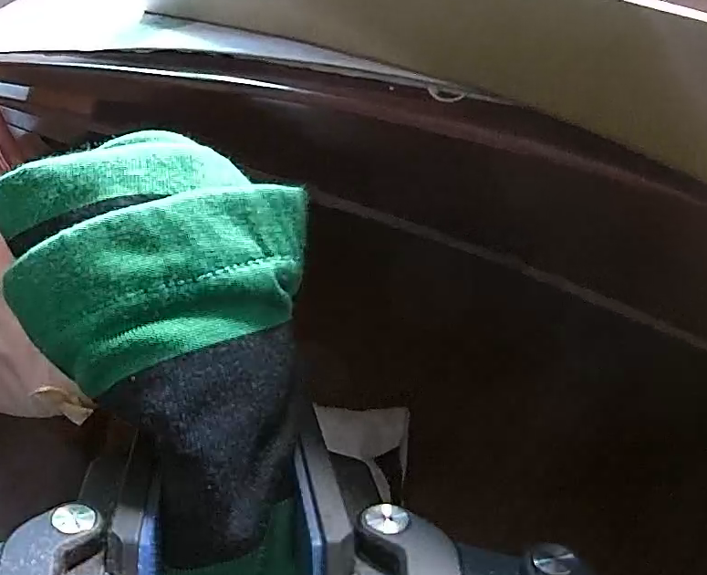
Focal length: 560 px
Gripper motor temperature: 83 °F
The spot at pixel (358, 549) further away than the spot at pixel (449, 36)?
no
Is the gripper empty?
No, there is fabric between its jaws.
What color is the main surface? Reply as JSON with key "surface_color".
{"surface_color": "dark brown"}
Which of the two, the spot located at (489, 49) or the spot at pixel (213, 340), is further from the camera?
the spot located at (489, 49)
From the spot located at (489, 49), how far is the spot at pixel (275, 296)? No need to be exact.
around 0.07 m
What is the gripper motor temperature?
83 °F
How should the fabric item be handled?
Keep a firm grip on it and move slowly so the soft cloth doesn't slip or snag.
